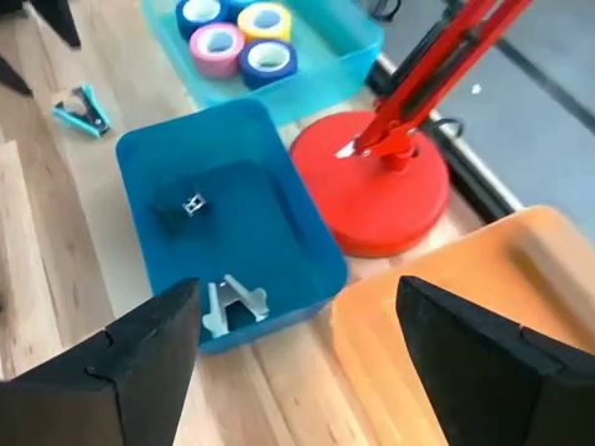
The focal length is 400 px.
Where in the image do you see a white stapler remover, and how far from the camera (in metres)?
[255,301], 0.295 metres

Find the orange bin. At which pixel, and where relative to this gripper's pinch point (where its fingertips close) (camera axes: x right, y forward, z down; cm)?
[508, 285], offset (16.7, 22.5, 3.2)

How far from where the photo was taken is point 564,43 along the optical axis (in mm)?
1821

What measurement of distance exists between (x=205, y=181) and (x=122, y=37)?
246 millimetres

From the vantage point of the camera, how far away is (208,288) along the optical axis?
12.75 inches

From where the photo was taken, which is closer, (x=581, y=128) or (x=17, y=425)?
(x=17, y=425)

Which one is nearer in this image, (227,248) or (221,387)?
(221,387)

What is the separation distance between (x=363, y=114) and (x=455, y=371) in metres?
0.341

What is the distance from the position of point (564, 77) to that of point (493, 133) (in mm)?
472

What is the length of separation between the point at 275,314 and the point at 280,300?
1.2 cm

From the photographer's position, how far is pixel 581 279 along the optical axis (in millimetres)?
301

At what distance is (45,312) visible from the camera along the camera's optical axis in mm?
307

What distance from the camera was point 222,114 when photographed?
1.122 ft

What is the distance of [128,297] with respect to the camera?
31.8cm

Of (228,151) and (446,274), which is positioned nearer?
(446,274)

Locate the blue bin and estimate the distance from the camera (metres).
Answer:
(234, 212), 0.361 metres

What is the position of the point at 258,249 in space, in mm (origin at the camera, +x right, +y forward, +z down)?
(-34, 344, 23)

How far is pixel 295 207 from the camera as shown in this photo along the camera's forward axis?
1.115 feet

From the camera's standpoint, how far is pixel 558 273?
31.5 cm

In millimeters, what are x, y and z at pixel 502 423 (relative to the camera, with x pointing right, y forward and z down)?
(35, 70, 34)
